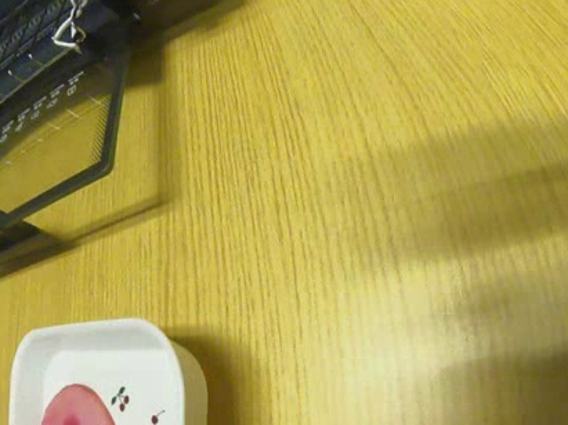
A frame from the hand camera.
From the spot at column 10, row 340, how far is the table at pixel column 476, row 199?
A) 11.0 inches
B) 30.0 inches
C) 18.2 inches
A) 11.0 inches
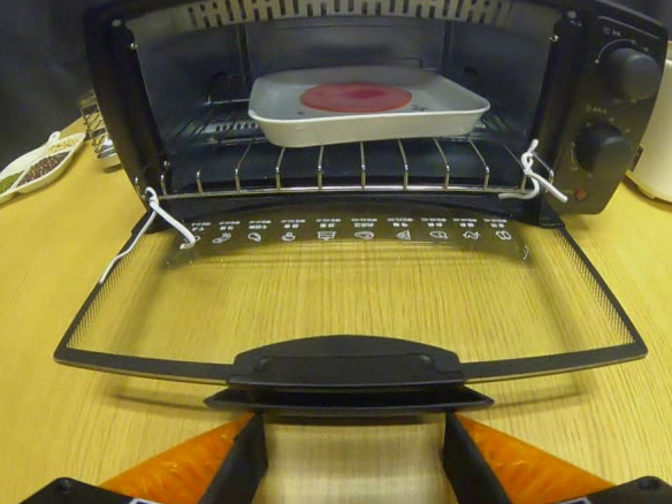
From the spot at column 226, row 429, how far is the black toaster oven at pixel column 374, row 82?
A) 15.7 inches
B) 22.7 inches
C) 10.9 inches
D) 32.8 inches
C) 10.9 inches
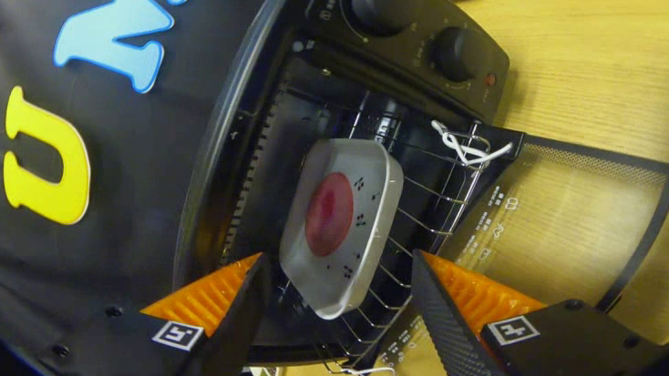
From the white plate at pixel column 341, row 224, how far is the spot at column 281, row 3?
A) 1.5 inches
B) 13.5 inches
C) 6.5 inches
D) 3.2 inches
C) 6.5 inches
